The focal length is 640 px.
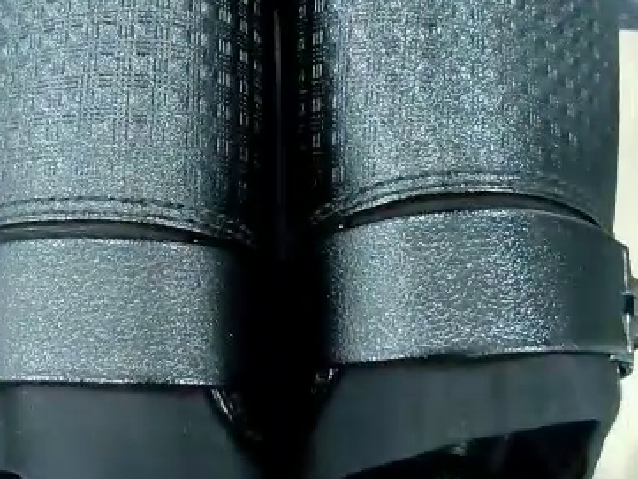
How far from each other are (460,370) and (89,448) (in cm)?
5.9

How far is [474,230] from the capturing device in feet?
0.33

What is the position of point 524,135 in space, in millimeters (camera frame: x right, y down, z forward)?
(35, -18, 105)

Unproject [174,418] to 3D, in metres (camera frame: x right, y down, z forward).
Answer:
(-0.022, 0.028, 0.094)

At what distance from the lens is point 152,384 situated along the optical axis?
0.09 metres

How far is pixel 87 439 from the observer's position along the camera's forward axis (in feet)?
0.29

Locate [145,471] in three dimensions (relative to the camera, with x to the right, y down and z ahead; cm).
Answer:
(-2.6, 3.6, 9.1)

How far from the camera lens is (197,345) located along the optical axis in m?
0.10

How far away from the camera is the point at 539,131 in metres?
0.11

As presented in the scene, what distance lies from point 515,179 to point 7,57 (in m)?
0.09

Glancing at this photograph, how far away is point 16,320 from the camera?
9.3 centimetres

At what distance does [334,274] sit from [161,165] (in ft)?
0.11

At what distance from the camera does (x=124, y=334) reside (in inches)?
3.68

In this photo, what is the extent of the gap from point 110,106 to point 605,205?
0.09 m

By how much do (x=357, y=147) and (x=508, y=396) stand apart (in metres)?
0.05

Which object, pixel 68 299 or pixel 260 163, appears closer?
pixel 68 299

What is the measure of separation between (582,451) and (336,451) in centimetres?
4.7

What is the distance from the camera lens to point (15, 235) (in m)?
0.10

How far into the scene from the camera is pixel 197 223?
0.335ft
